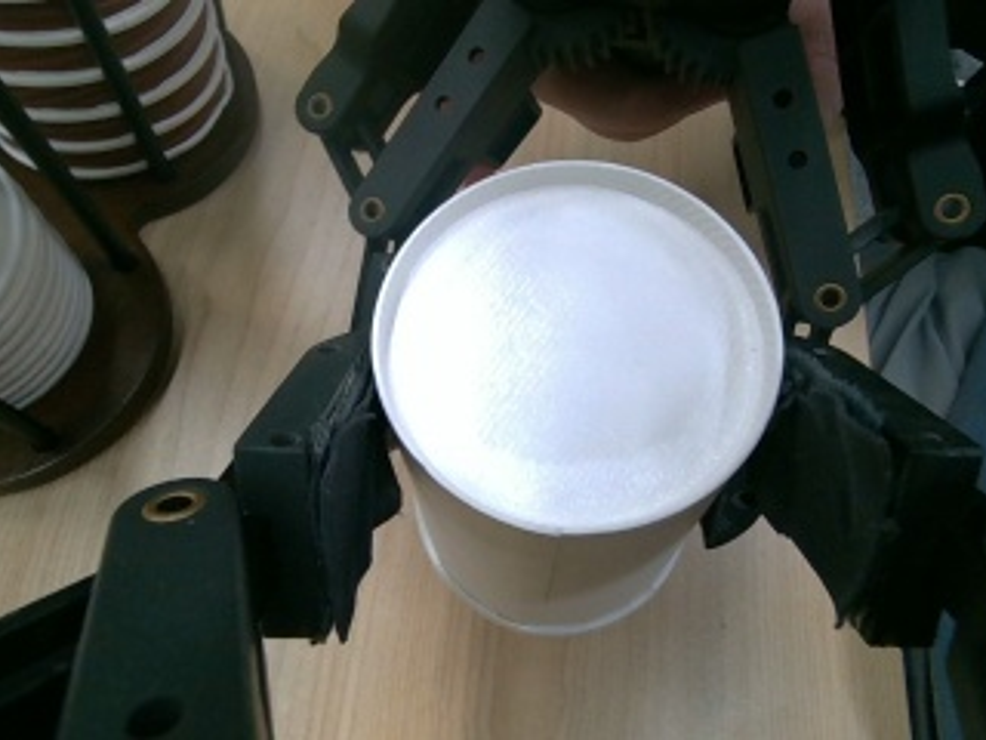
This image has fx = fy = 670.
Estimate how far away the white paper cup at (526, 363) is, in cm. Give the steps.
Physical size ≈ 4.8 cm
Edges: (389, 272), (715, 489)
Size in pixels = √((715 − 389)² + (489 − 272)²) = 392 px
Distance from the camera = focal length × physical size / size in pixels = 670 × 4.8 / 392 = 8.2 cm
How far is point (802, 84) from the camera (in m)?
0.11
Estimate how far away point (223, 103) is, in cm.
25.2
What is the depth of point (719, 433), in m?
0.08
